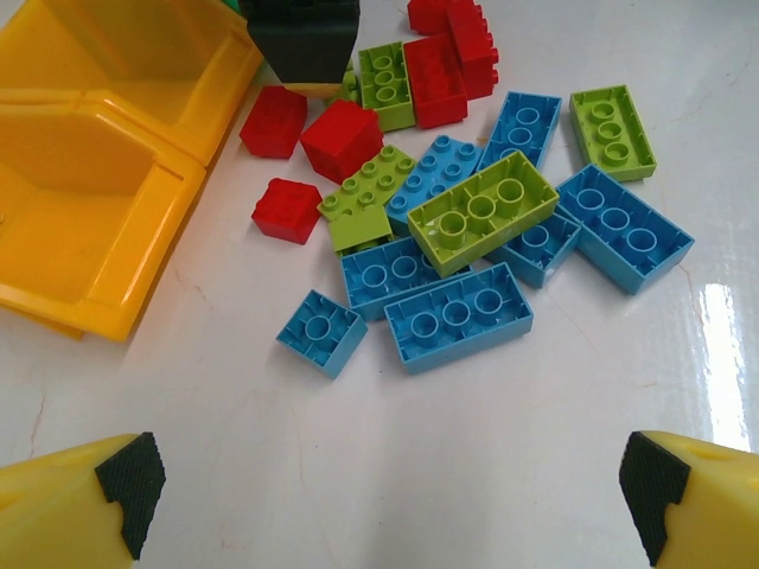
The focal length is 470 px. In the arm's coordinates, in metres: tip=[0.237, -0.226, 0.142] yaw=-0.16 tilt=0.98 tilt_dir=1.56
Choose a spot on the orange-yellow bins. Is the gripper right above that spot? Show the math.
Orange-yellow bins: pixel (95, 155)
Spot straight below the gripper: (453, 505)
Offset right in the image ≈ -0.206 m
Offset up in the image ≈ 0.203 m
Image right, in the arm's axes = (cos(yaw), sin(yaw)) = (cos(-0.16), sin(-0.16)) = (0.987, -0.159)
Image up, in the arm's axes = (-sin(yaw), cos(yaw)) = (0.159, 0.987)
Move = offset right × image right + offset up × image up = -0.206 × (0.987, -0.159) + 0.203 × (0.159, 0.987) = (-0.171, 0.233) m
Target = tip + move = (0.237, -0.226) + (-0.171, 0.233) = (0.066, 0.007) m
Distance to move = √((-0.171)² + 0.233²) = 0.289 m
Lined up (within 0.02 m)? 0.289 ≥ 0.02, so no
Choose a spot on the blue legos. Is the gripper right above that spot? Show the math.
Blue legos: pixel (457, 314)
Spot straight below the gripper: (453, 505)
Offset right in the image ≈ 0.010 m
Offset up in the image ≈ 0.084 m
Image right, in the arm's axes = (cos(yaw), sin(yaw)) = (cos(-0.16), sin(-0.16)) = (0.987, -0.159)
Image up, in the arm's axes = (-sin(yaw), cos(yaw)) = (0.159, 0.987)
Move = offset right × image right + offset up × image up = 0.010 × (0.987, -0.159) + 0.084 × (0.159, 0.987) = (0.023, 0.081) m
Target = tip + move = (0.237, -0.226) + (0.023, 0.081) = (0.260, -0.145) m
Distance to move = √(0.023² + 0.081²) = 0.084 m
Lined up (within 0.02 m)? 0.084 ≥ 0.02, so no
